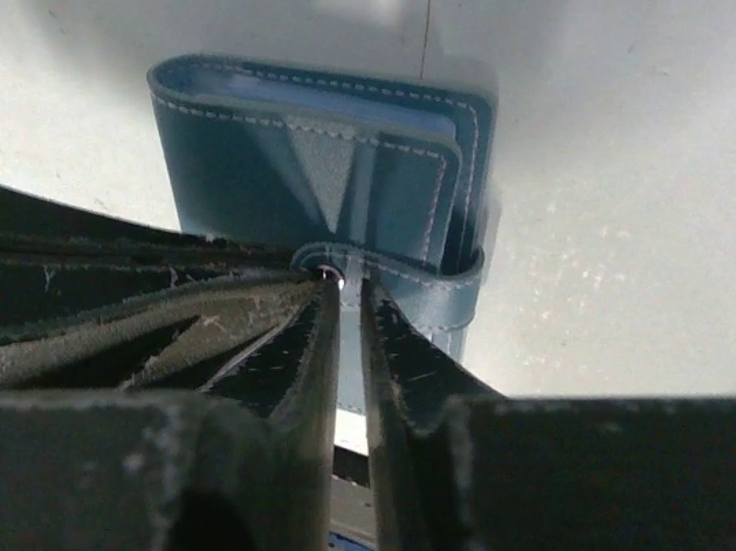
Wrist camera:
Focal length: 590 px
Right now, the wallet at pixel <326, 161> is 3.8 cm from the gripper tips.
